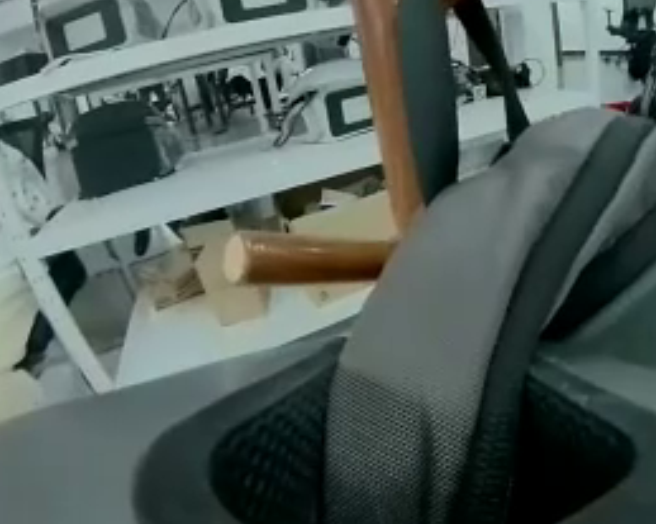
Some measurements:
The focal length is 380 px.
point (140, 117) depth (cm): 104.7
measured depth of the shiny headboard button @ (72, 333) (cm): Shiny headboard button not found
